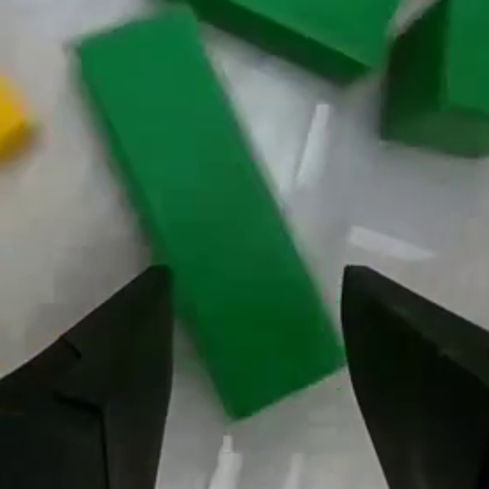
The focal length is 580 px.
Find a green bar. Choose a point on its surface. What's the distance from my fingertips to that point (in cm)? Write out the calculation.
Where the fingertips would meet: at (249, 293), depth ~ 10.9 cm
Green bar: at (248, 300), depth ~ 12.5 cm
Forward = object depth - fingertip depth = 12.5 - 10.9 = 1.6 cm
Right of the fingertips ~ 0.1 cm
Down from the fingertips ~ 0.4 cm
Distance = sqrt(forward**2 + right**2 + down**2) = sqrt(1.6**2 + 0.1**2 + 0.4**2) = 1.7 cm
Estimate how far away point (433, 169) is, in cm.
15.0
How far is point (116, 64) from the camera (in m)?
0.130
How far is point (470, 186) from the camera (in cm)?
15.1
